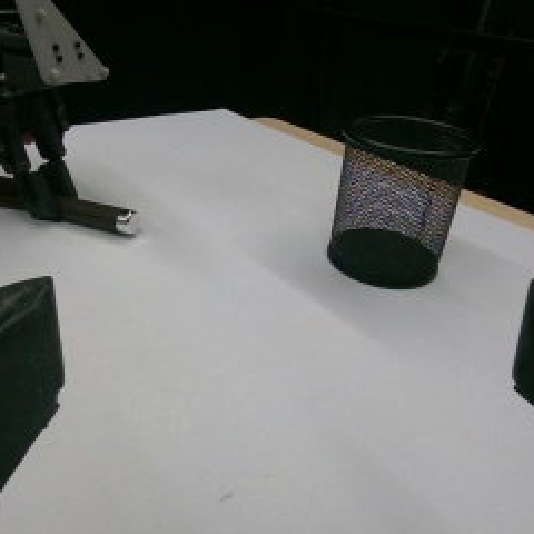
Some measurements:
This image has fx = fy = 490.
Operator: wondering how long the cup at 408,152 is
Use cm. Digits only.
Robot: 12.5
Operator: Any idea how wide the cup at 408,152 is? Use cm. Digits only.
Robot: 7.8
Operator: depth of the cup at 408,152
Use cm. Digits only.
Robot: 29.0
